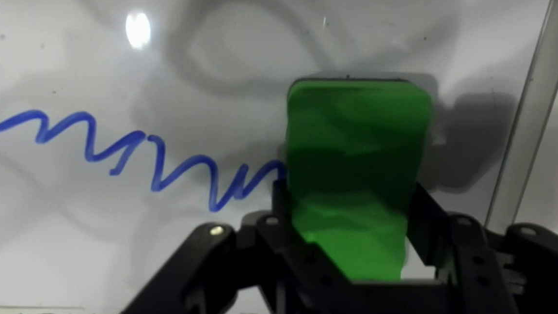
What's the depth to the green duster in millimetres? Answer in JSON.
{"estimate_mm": 144}
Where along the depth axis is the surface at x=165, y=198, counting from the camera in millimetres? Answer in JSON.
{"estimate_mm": 183}
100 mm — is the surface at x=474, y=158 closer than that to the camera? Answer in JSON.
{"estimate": false}
